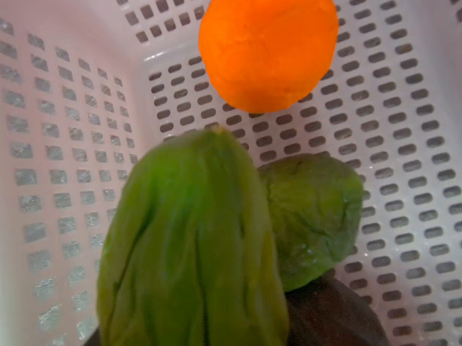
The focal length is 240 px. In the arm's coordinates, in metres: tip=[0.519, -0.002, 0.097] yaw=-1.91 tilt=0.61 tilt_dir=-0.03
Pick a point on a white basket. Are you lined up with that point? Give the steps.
White basket: at (429, 106)
Going straight down, the gripper lands at: (217, 265)
Gap right in the image ≈ 0.130 m
Gap up in the image ≈ 0.094 m
Image right, in the arm's axes = (cos(yaw), sin(yaw)) = (cos(-1.91), sin(-1.91)) = (-0.333, -0.943)
Image up, in the arm's axes = (-sin(yaw), cos(yaw)) = (0.943, -0.333)
Move = gap right × image right + gap up × image up = 0.130 × (-0.333, -0.943) + 0.094 × (0.943, -0.333) = (0.045, -0.154) m
Target = tip + move = (0.519, -0.002) + (0.045, -0.154) = (0.564, -0.156) m
Length of the move = √(0.045² + (-0.154)²) = 0.160 m
Lined up (within 0.02 m)? 0.160 ≥ 0.02, so no
